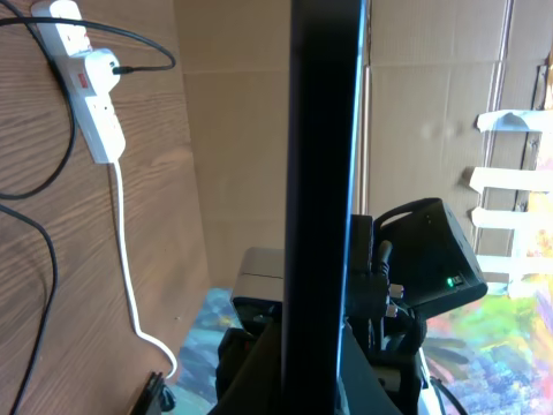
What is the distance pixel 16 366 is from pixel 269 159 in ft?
2.260

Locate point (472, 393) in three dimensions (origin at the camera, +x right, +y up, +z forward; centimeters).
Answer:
(63.2, -59.8, 116.7)

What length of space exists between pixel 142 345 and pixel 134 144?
14.04 inches

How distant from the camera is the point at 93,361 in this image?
0.532 meters

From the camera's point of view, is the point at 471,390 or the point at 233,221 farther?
the point at 471,390

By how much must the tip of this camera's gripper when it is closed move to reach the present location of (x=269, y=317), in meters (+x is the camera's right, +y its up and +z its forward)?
(-0.006, -0.012, 0.062)

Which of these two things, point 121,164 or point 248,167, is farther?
point 248,167

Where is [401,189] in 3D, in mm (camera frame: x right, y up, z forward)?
(326, 46, 962)

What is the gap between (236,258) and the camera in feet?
3.553

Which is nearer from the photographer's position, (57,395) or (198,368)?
(57,395)

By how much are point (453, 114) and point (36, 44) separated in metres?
0.833

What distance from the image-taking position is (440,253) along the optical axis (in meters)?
0.217

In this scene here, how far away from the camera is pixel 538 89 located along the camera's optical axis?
84.6cm

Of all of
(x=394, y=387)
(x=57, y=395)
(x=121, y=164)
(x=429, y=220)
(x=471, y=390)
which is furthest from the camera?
(x=471, y=390)

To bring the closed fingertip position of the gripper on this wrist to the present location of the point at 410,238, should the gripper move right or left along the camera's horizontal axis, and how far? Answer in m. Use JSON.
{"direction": "right", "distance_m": 0.079}

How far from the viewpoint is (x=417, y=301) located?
235mm

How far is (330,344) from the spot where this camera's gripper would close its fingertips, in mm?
38

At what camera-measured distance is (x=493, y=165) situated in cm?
91.5

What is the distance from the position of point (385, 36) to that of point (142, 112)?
1.830 feet

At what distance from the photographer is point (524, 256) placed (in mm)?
994

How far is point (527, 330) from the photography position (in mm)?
1073

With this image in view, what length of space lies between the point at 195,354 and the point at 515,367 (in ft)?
3.290

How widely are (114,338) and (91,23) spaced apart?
45.2 cm

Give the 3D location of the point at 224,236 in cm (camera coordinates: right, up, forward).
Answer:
(-14.6, -8.3, 106.3)

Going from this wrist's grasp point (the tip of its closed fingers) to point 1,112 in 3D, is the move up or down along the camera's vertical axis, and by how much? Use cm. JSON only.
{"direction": "up", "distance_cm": 13.0}

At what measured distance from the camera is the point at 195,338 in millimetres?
1180

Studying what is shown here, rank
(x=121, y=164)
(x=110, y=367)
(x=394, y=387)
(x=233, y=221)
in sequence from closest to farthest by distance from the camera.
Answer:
(x=394, y=387) → (x=110, y=367) → (x=121, y=164) → (x=233, y=221)
